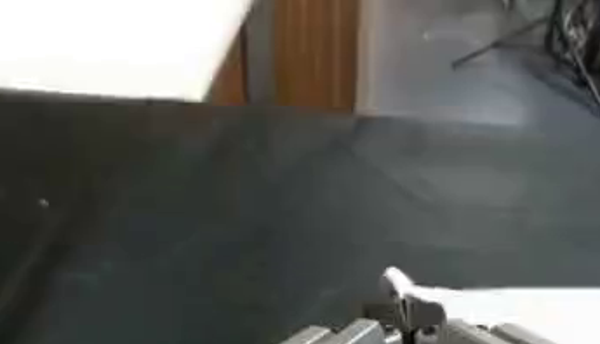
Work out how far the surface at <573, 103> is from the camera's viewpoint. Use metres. 2.148 m
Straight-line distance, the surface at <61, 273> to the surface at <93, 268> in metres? 0.014 m
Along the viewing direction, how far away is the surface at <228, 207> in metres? 0.328 m
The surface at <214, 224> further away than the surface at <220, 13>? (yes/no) No
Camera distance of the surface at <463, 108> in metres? 2.132 m
